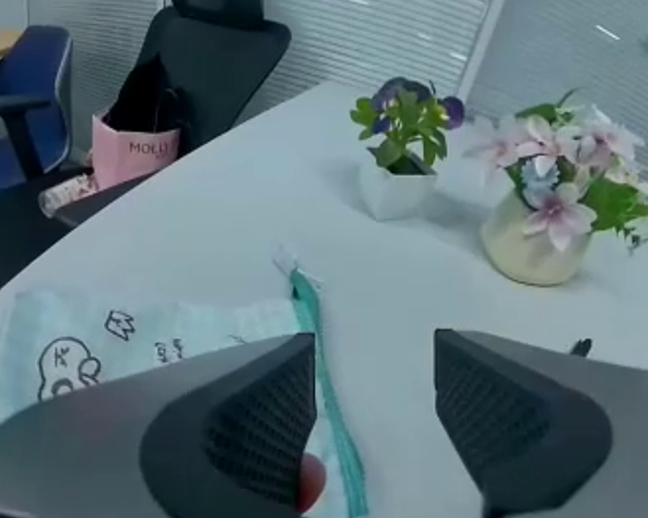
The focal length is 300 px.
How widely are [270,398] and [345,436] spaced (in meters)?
0.113

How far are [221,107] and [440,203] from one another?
596mm

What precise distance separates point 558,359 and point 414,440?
142 mm

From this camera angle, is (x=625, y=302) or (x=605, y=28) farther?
(x=605, y=28)

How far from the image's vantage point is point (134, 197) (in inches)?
11.13

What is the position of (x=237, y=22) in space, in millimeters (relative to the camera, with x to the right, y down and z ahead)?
(-265, -627, 650)

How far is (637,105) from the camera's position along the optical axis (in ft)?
1.805

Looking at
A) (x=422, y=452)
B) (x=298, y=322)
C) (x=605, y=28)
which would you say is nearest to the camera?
(x=422, y=452)

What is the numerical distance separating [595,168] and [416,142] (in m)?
0.182

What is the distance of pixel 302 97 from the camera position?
24.47 inches

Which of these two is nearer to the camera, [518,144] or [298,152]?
[518,144]

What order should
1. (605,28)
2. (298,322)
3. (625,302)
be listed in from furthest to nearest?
(605,28)
(625,302)
(298,322)

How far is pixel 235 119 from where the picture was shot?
0.679m

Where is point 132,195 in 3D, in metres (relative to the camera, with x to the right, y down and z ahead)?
(-0.199, -0.057, 0.285)

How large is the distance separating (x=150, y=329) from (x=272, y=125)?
38.9 cm

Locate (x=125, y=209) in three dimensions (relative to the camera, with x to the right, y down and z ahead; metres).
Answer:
(-0.195, -0.040, 0.269)

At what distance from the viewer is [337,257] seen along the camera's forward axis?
10.99 inches

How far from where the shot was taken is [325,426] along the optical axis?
17.5 cm

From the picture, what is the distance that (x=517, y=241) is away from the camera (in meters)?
0.271

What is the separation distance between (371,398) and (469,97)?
882 millimetres

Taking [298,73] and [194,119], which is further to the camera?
[298,73]

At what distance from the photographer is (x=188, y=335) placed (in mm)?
201

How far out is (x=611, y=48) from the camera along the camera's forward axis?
48.2 centimetres
